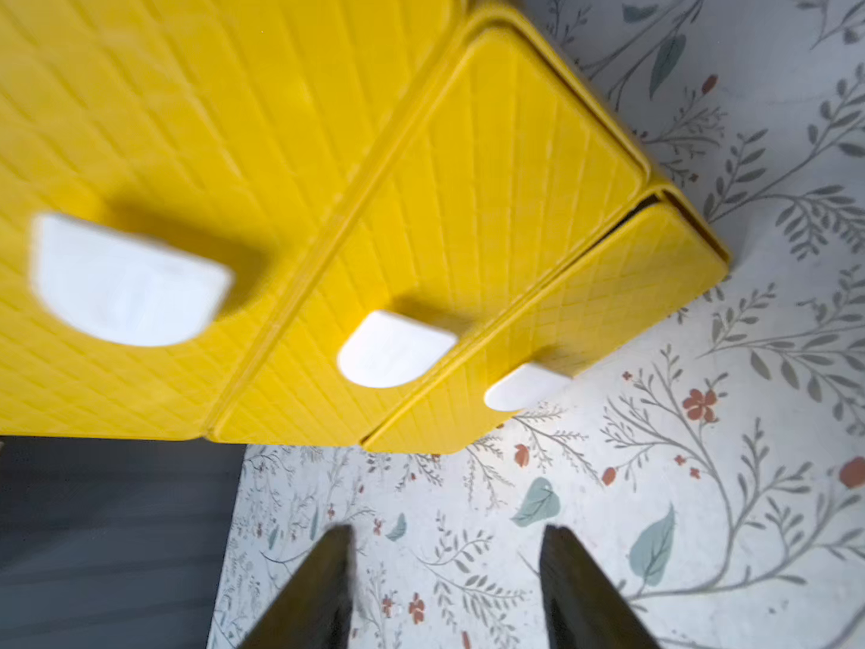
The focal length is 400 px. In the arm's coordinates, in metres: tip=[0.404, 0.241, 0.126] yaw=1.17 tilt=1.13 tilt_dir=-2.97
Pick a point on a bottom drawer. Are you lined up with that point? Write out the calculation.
Bottom drawer: at (579, 314)
Where the gripper would land, going straight down: (670, 529)
Error right in the picture ≈ 0.001 m
Error up in the picture ≈ 0.074 m
Picture right, in the arm's axes = (cos(yaw), sin(yaw)) = (cos(1.17), sin(1.17)) = (0.390, 0.921)
Picture up, in the arm's axes = (-sin(yaw), cos(yaw)) = (-0.921, 0.390)
Move = error right × picture right + error up × picture up = 0.001 × (0.390, 0.921) + 0.074 × (-0.921, 0.390) = (-0.068, 0.030) m
Target = tip + move = (0.404, 0.241) + (-0.068, 0.030) = (0.336, 0.271) m
Length of the move = √((-0.068)² + 0.030²) = 0.074 m
Lined up (within 0.02 m)? 0.074 ≥ 0.02, so no
